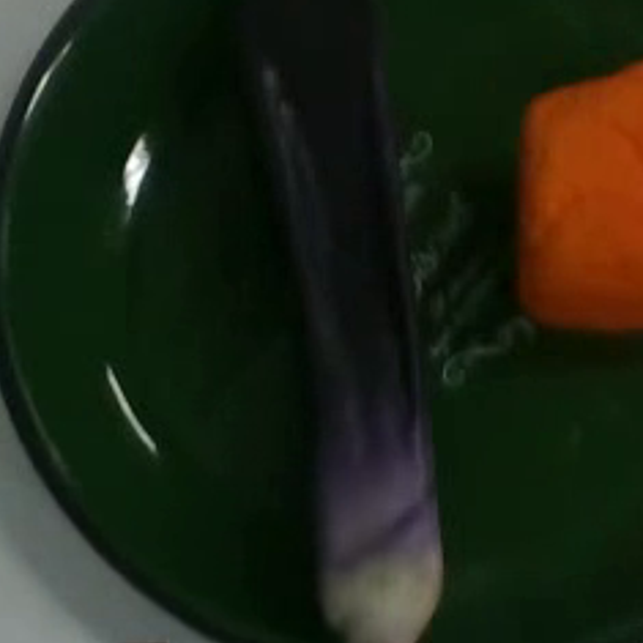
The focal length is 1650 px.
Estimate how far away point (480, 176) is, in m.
0.43
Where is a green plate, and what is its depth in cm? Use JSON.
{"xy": [176, 206], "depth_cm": 43.5}
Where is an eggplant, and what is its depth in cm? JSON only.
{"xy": [346, 332], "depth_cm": 38.3}
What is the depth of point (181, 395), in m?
0.42
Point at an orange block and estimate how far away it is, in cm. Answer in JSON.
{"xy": [625, 195], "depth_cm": 37.9}
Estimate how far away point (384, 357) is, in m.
0.38
